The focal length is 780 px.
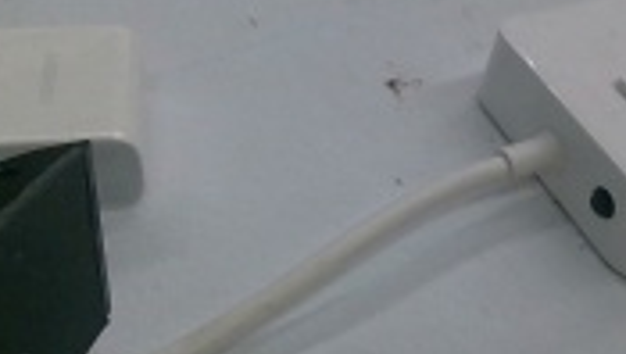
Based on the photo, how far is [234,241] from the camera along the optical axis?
0.22 meters

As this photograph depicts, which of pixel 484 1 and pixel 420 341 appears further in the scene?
pixel 484 1

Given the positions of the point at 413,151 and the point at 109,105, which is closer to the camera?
the point at 109,105

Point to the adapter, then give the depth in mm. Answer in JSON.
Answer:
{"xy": [48, 101], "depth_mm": 208}

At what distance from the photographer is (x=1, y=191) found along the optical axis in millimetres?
85

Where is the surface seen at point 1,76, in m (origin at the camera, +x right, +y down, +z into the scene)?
(-0.084, -0.027, 0.215)

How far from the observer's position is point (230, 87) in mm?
257

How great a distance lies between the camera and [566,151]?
0.22 m

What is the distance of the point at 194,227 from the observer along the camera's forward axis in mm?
218

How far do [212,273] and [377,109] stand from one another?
0.271ft

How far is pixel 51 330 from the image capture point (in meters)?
0.09

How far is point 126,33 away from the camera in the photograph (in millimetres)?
229

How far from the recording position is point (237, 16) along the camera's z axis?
284mm

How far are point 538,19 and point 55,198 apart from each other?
7.49 inches

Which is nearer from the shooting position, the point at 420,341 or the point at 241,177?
the point at 420,341

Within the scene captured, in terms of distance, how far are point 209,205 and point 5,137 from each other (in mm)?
56

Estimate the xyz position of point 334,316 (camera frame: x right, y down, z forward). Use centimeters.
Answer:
(0.6, 3.6, 20.1)

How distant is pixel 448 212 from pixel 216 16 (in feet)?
0.38
